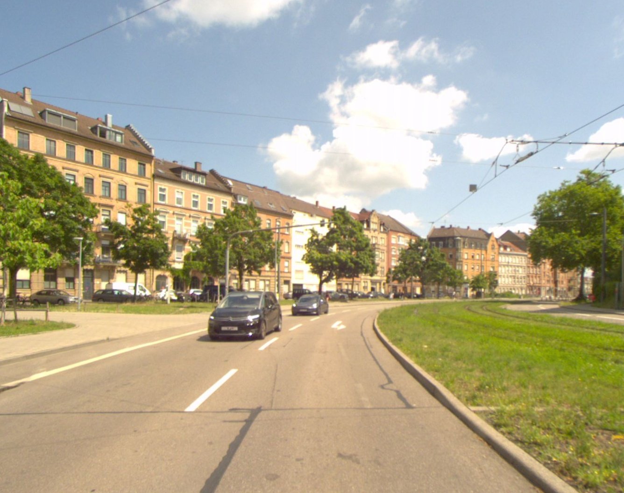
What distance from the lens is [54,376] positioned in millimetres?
8621

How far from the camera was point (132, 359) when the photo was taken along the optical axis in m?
10.6

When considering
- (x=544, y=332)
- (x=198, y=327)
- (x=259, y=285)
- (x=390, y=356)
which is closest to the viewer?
(x=390, y=356)

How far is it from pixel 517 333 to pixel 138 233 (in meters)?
31.4

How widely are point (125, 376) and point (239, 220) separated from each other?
1415 inches

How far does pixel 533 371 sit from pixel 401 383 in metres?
2.51

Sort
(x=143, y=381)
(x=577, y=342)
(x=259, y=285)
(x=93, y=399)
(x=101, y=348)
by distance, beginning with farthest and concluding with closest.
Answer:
(x=259, y=285) > (x=101, y=348) > (x=577, y=342) > (x=143, y=381) > (x=93, y=399)

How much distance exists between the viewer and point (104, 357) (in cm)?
1106

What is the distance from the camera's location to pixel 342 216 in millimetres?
58304

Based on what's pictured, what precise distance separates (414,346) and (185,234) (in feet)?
167

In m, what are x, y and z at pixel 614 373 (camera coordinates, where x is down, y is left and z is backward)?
(2.33, -5.53, -7.50)

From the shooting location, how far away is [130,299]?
36.6 metres

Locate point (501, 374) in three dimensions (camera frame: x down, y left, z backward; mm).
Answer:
(2233, -3293, -7136)

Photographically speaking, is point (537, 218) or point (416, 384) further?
point (537, 218)

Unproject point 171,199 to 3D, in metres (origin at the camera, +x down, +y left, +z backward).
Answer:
(-5.92, 18.64, -57.71)

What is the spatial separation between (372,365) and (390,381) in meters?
1.73

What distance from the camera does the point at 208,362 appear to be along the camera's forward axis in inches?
401

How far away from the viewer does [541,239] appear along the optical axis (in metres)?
53.3

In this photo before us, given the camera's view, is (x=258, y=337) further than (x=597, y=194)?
No

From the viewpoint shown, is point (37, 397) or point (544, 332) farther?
point (544, 332)

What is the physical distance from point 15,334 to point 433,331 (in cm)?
1489

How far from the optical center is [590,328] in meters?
17.1

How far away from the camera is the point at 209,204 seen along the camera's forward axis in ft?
205
